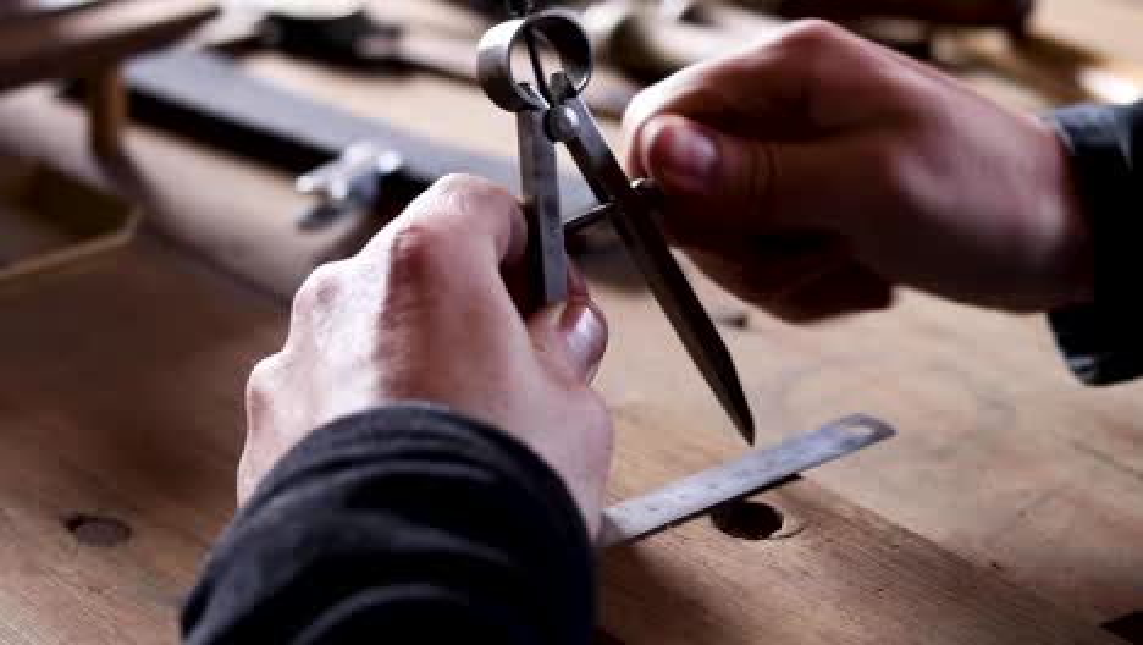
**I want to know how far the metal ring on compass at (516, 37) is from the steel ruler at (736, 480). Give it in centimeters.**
13.3

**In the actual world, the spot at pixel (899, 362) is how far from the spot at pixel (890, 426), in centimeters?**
4.8

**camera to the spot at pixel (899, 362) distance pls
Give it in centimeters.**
74.6

